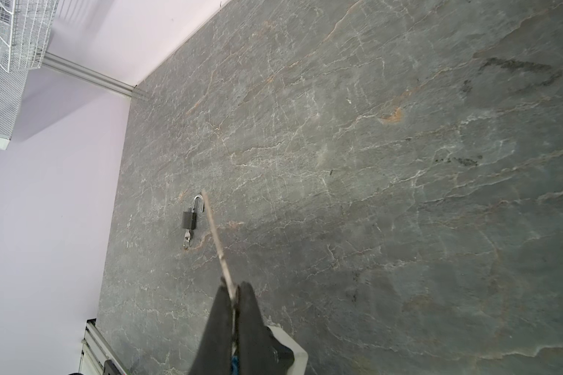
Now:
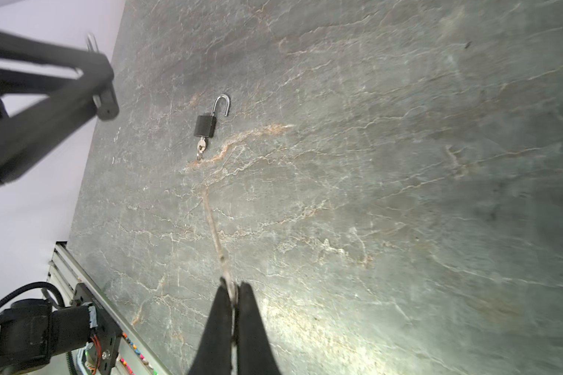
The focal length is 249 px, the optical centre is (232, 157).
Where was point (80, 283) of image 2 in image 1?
[108, 360]
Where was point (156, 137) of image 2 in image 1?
[157, 226]
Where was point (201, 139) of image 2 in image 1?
[186, 231]
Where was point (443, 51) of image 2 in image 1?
[319, 175]
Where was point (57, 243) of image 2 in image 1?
[88, 321]
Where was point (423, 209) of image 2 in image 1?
[320, 292]
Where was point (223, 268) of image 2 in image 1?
hidden
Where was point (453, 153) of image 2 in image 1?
[331, 250]
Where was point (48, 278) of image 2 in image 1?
[82, 356]
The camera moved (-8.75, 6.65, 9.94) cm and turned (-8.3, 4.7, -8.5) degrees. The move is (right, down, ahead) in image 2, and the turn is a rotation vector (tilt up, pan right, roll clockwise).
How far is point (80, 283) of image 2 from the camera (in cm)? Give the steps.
Match in image 1: (108, 360)
Lens distortion: small, but non-square pixels can throw off triangulation
Depth: about 51.7 cm
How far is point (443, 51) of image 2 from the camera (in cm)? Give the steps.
Match in image 1: (319, 175)
Lens distortion: small, but non-square pixels can throw off triangulation
Depth: about 19.1 cm
